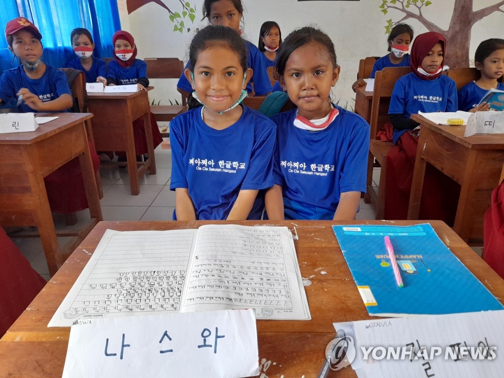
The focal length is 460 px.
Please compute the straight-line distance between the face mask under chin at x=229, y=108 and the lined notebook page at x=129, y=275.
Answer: 55.1 cm
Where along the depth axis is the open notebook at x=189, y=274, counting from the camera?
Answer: 67.0 cm
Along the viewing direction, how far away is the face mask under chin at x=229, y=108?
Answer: 110.4 cm
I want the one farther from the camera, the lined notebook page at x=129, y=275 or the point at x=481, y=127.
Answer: the point at x=481, y=127
